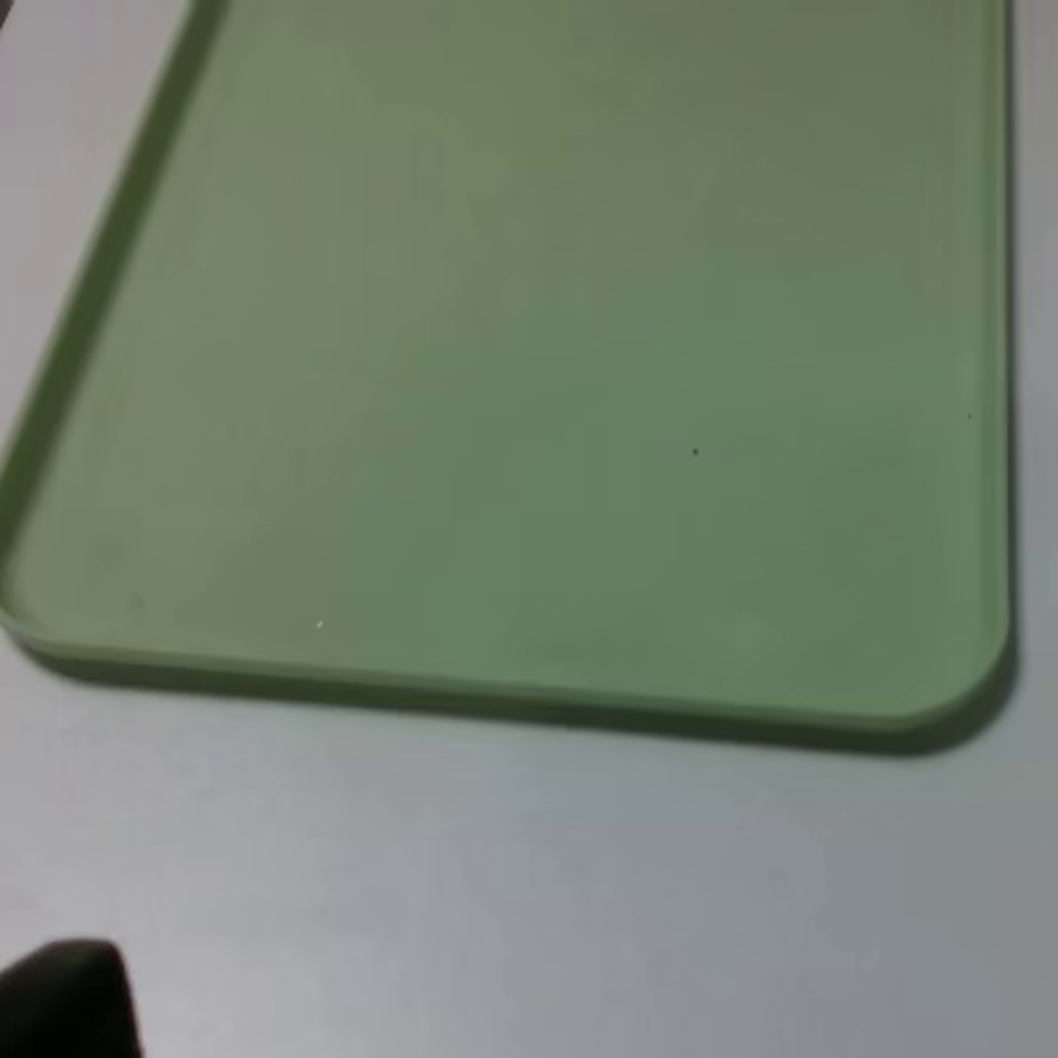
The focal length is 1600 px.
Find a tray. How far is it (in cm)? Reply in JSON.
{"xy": [551, 345], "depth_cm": 44.9}
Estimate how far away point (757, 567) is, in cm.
41.1
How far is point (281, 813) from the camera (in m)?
0.370
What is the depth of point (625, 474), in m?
0.426
